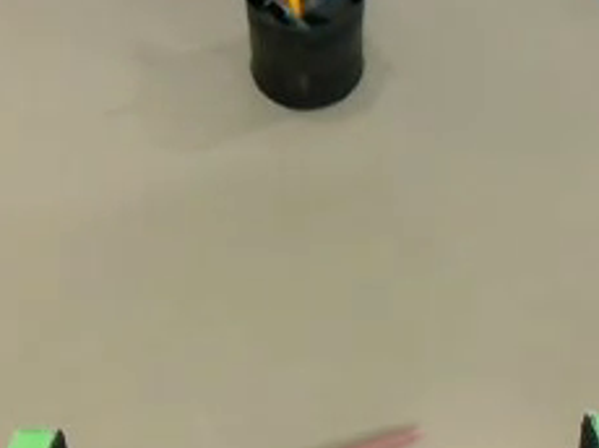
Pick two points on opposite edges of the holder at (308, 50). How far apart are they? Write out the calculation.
Physical size ≈ 7.1 cm
Edge pixels: (248, 14), (359, 23)
Size in pixels = √((359 − 248)² + (23 − 14)²) = 111 px
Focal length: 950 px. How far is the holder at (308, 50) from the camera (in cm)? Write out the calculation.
Depth = focal length × physical size / size in pixels = 950 × 7.1 / 111 = 60.8 cm
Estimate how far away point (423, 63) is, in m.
0.681
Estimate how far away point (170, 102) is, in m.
0.668
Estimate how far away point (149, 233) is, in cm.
62.4
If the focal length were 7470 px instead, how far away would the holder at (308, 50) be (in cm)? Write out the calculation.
Depth = focal length × physical size / size in pixels = 7470 × 7.1 / 111 = 477.8 cm
